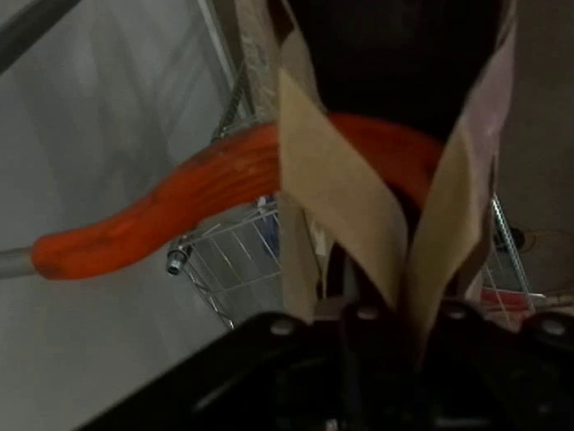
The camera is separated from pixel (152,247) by 0.19m.
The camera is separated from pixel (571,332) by 0.12m.
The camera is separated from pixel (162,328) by 0.92m.
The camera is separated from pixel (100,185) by 0.86m.
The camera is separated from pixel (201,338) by 1.03m.
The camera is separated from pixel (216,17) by 1.48m.
